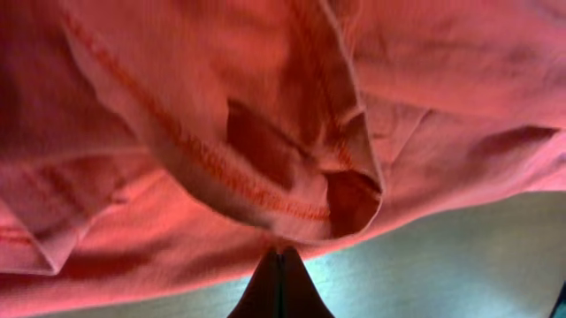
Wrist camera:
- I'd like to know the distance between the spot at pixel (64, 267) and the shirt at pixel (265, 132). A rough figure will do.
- about 4 inches
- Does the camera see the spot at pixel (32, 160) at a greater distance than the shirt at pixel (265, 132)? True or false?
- false
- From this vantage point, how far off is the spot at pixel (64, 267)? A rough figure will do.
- about 4 inches
